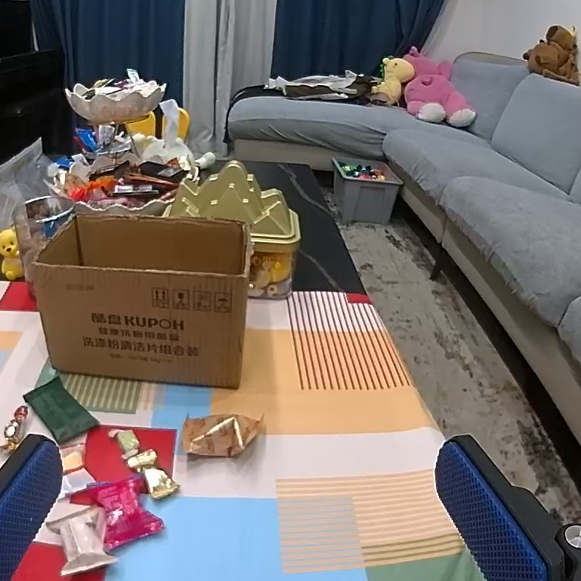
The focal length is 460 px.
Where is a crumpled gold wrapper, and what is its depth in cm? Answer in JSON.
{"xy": [223, 433], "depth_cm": 43.4}
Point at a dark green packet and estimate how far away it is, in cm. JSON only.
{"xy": [60, 403], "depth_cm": 47.9}
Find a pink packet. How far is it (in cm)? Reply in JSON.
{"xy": [125, 512], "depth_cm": 35.6}
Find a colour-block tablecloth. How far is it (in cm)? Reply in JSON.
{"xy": [229, 548], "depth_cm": 36.1}
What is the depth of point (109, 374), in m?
0.523
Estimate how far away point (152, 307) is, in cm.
46.4
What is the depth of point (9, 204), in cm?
72.3
